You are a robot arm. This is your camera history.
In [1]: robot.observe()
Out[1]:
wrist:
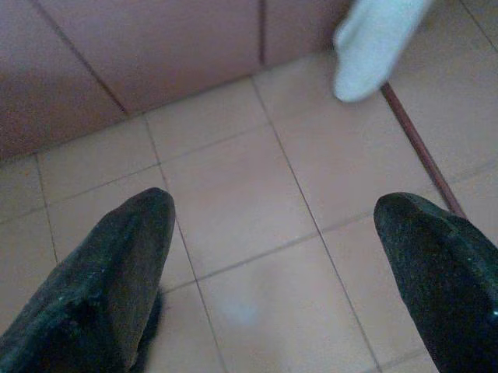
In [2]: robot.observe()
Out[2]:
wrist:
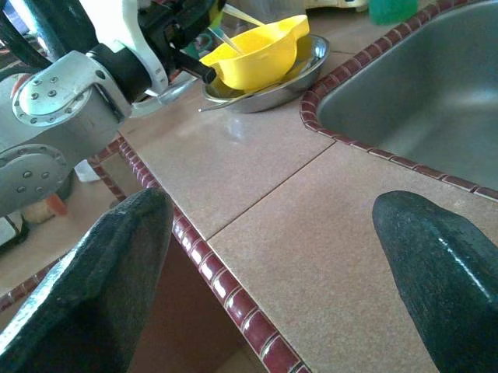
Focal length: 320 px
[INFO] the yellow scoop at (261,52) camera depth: 344 mm.
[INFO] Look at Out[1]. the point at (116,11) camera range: 505 mm.
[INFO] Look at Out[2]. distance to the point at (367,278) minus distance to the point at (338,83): -194 mm.
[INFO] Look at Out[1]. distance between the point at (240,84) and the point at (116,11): 375 mm.
